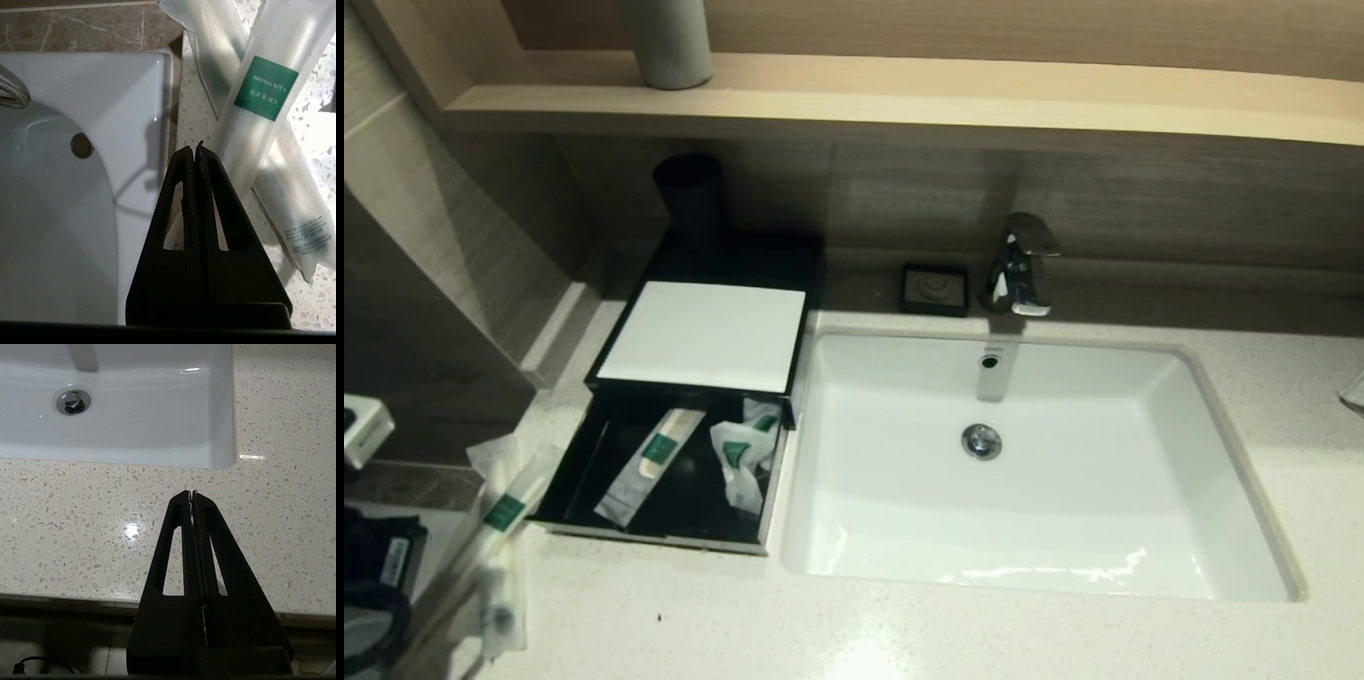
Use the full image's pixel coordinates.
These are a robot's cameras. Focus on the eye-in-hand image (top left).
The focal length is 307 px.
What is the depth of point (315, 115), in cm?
18.6
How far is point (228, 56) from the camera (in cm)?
19.1
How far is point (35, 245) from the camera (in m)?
1.028
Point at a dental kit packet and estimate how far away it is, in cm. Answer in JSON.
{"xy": [266, 88], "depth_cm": 17.0}
